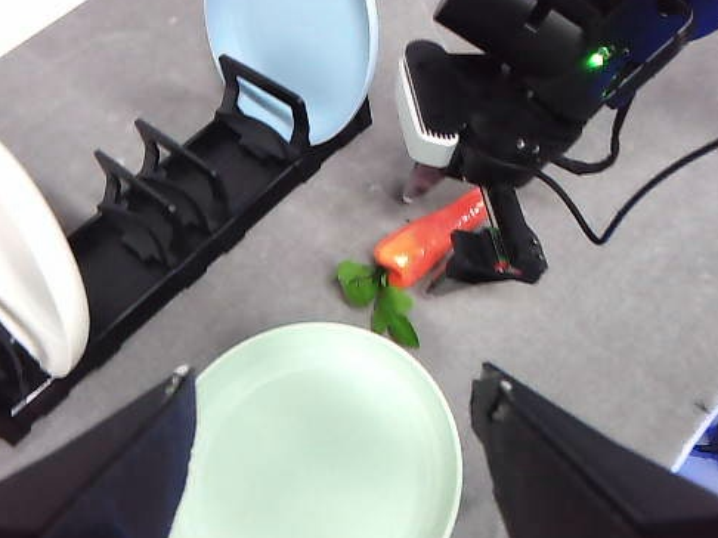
> What depth does the camera see the plate rack at 148,235 at? Report lengths in mm. A rough figure will do. Digits only.
564
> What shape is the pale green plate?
The pale green plate is round.
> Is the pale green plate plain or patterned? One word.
Plain
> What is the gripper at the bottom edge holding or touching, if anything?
It doesn't appear to be holding anything; its open fingers are on either side of the pale green plate.
> What distance is pixel 260,237 from the camera at? Report lengths in mm. A rough figure will do. Digits only.
578
> Which is farther away in this picture, pixel 81,65 or pixel 299,116?
pixel 81,65
